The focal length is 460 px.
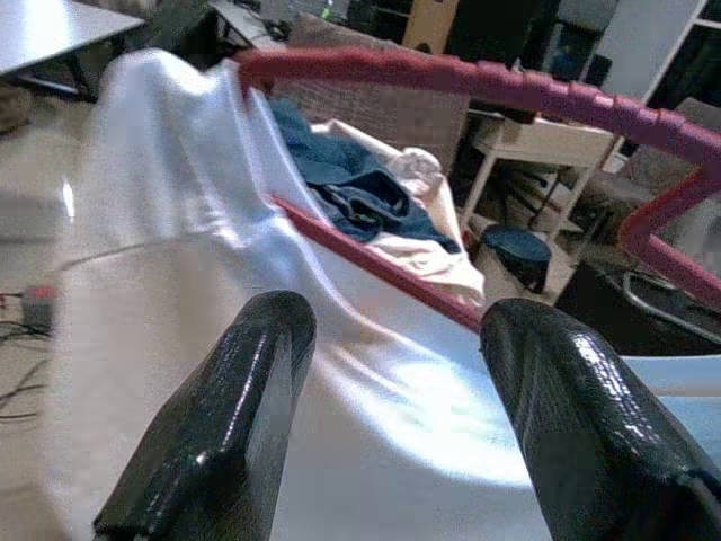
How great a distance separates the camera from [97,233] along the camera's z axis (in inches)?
6.31

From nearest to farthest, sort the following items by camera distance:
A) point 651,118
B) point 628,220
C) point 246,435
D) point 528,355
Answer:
point 246,435 → point 528,355 → point 651,118 → point 628,220

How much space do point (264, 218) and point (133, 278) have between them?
0.061m

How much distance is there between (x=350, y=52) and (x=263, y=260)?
0.066m

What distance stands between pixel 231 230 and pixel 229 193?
12 mm

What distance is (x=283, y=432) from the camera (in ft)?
0.256

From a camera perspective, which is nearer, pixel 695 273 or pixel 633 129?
pixel 633 129

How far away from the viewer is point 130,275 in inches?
6.44

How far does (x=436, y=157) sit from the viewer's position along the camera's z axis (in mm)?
846

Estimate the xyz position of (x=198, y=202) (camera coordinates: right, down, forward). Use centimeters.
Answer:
(-5.3, -2.3, 14.4)

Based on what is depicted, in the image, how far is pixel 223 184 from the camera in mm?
141

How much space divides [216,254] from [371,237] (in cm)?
36.4

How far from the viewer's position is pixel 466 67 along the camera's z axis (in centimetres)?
10.9

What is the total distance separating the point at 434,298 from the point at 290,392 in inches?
3.58

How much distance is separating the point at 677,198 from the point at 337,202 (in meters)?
0.398

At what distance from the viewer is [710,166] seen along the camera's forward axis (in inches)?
4.41

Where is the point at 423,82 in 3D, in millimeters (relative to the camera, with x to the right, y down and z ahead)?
(15, -48, 113)

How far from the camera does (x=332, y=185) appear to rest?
1.759 feet

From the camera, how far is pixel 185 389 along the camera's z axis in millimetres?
67

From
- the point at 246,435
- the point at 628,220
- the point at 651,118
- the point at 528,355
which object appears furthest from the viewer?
the point at 628,220

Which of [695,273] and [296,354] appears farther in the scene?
[695,273]

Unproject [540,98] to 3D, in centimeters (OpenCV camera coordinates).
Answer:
(4.3, -4.2, 10.8)

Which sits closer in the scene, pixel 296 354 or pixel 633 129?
pixel 296 354
